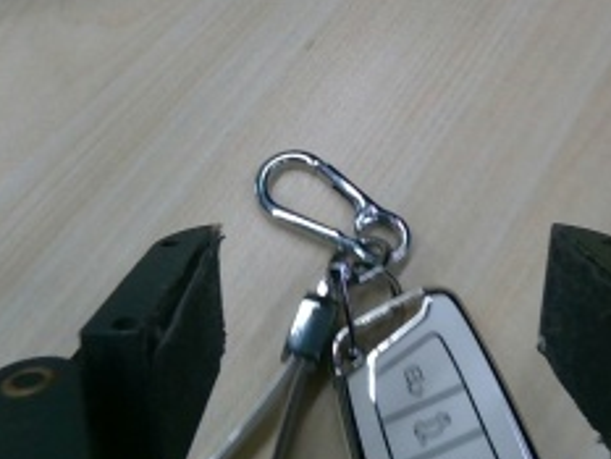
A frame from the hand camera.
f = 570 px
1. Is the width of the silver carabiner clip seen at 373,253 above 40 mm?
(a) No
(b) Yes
(a) No
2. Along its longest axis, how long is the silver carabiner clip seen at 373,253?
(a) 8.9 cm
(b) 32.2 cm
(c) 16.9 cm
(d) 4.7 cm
(d) 4.7 cm
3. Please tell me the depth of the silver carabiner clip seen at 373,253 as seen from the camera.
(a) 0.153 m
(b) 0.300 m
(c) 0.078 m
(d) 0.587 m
(a) 0.153 m
